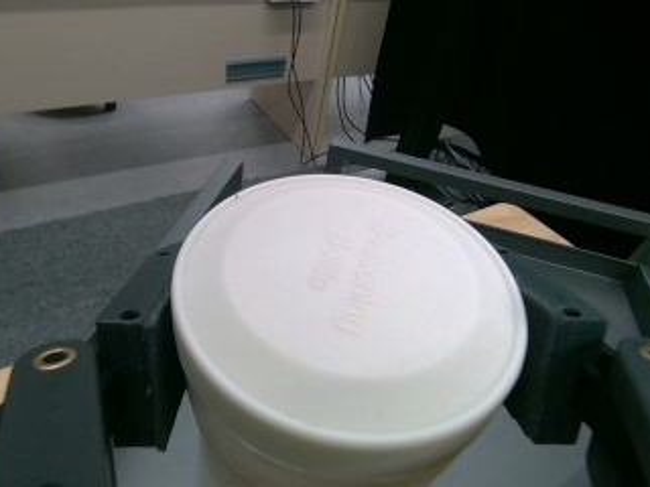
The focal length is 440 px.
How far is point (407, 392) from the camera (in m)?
0.063
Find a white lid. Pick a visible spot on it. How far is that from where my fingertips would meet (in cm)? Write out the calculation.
Where the fingertips would meet: at (320, 273), depth ~ 11.4 cm
White lid: at (346, 299), depth ~ 7.4 cm
Ahead = object depth - fingertip depth = 7.4 - 11.4 = -4.0 cm
Right of the fingertips ~ 0.1 cm
Down from the fingertips ~ 0.2 cm
Straight-line distance = sqrt(ahead**2 + right**2 + down**2) = sqrt((-4.0)**2 + 0.1**2 + 0.2**2) = 4.0 cm
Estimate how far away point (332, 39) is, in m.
1.577
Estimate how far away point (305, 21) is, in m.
1.569
